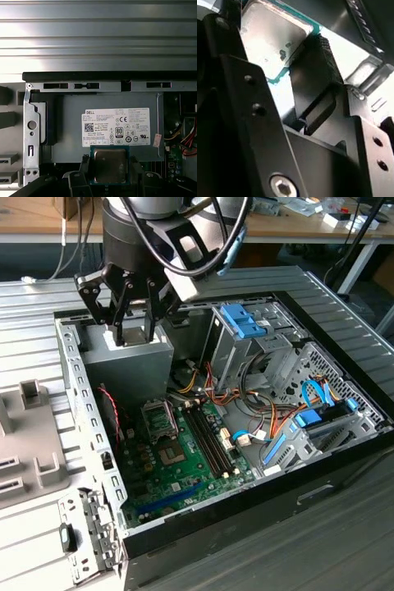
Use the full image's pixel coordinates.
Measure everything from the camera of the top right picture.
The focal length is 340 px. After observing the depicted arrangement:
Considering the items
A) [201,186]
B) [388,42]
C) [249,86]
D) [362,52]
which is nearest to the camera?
[201,186]

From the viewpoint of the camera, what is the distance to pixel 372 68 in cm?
19.7

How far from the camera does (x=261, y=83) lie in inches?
3.70

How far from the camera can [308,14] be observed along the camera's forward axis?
179mm

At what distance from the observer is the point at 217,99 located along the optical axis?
0.292 feet

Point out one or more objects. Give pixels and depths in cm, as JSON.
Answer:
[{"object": "cpu", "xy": [270, 40], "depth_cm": 15.1}]

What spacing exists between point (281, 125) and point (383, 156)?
0.034 metres

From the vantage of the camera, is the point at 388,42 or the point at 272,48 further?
the point at 388,42

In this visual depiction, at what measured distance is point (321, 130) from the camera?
0.129 metres

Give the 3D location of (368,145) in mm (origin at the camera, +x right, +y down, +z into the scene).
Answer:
(21, 14, 101)

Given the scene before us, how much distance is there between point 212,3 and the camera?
0.540 feet

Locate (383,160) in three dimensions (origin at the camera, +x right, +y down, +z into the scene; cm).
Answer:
(2.4, 1.7, 9.9)

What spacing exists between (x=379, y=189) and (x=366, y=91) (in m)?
0.116

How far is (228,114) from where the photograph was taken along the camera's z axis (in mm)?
81

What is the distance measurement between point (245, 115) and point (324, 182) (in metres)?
0.027

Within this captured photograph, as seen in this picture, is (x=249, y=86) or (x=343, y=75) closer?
(x=249, y=86)

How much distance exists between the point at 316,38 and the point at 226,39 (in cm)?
5.6

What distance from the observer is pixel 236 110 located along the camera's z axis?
79mm
